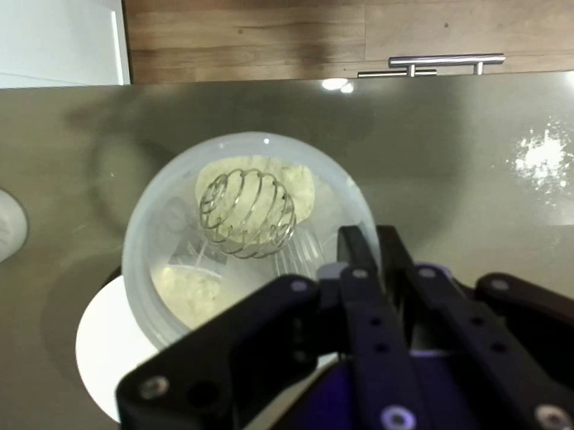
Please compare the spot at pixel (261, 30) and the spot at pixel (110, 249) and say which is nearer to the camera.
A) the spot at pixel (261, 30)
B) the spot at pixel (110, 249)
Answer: B) the spot at pixel (110, 249)
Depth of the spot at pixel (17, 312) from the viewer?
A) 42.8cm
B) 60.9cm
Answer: A) 42.8cm
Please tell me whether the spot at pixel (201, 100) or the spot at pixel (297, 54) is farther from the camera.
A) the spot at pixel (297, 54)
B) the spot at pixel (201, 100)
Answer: A) the spot at pixel (297, 54)
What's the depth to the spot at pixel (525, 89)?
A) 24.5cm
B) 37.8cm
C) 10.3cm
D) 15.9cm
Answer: B) 37.8cm
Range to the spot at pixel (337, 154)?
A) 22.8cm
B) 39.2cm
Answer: B) 39.2cm
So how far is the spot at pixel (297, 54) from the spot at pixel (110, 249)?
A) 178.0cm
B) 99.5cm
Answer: B) 99.5cm
